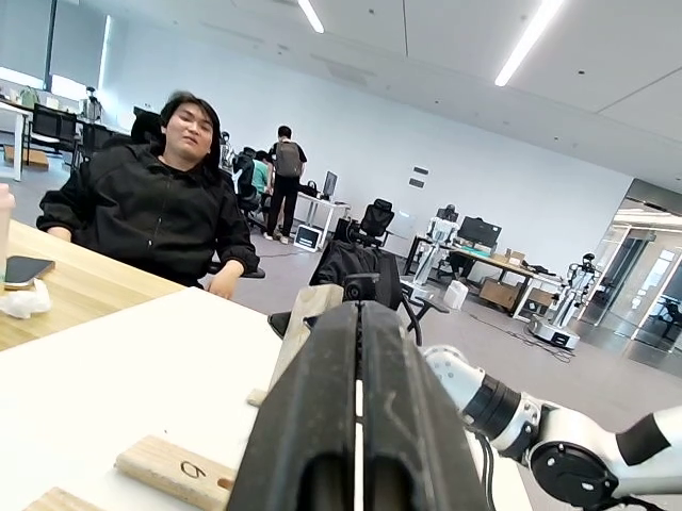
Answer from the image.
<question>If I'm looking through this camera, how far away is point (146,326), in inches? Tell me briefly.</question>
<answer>The distance from the camera to point (146,326) is 21.0 inches.</answer>
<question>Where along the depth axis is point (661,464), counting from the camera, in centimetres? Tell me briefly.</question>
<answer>Looking through the camera, point (661,464) is about 24.4 centimetres away.</answer>
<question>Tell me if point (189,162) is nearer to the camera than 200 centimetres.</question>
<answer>yep</answer>
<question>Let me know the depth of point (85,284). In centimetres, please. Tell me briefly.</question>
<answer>The depth of point (85,284) is 59.8 centimetres.</answer>
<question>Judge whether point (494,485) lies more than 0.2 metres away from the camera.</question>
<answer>yep</answer>
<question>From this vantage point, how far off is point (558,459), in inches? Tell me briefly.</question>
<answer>The depth of point (558,459) is 10.8 inches.</answer>
